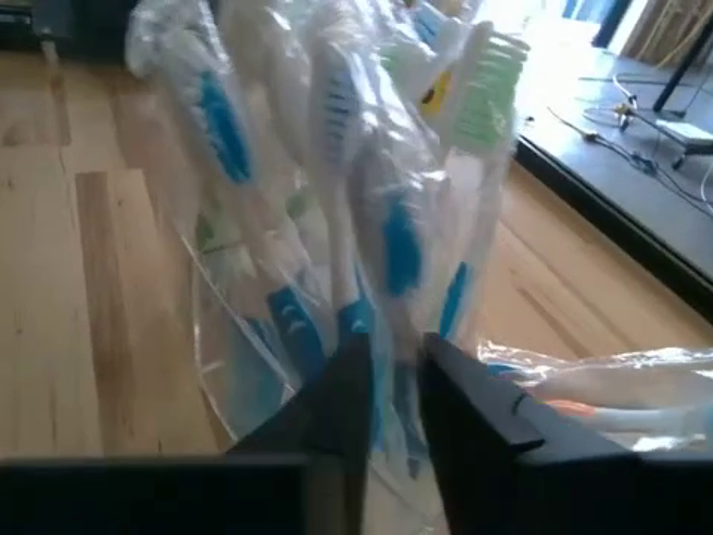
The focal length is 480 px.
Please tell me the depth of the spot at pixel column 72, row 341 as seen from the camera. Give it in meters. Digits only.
0.229
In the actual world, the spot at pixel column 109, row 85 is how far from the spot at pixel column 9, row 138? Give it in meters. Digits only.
0.120
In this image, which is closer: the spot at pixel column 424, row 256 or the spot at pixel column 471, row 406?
spot at pixel column 471, row 406
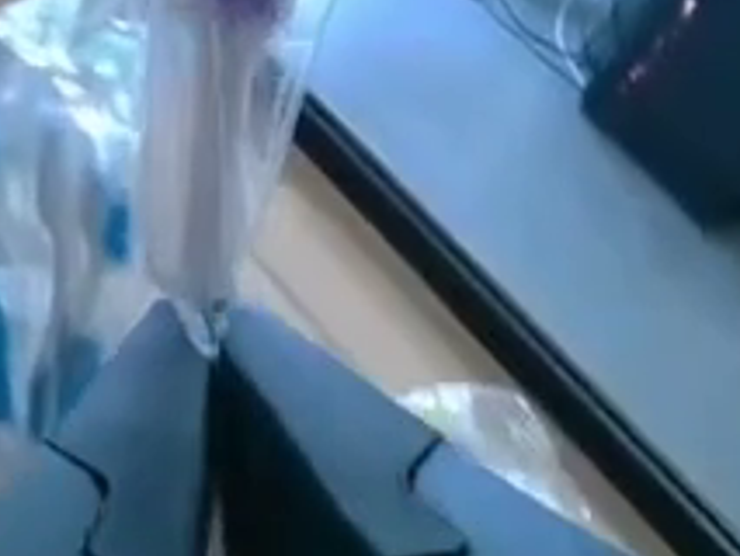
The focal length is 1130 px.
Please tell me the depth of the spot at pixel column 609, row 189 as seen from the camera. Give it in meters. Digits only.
2.785
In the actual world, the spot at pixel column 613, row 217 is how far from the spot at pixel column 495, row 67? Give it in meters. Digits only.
0.540
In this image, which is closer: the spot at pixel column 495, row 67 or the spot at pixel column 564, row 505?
spot at pixel column 564, row 505
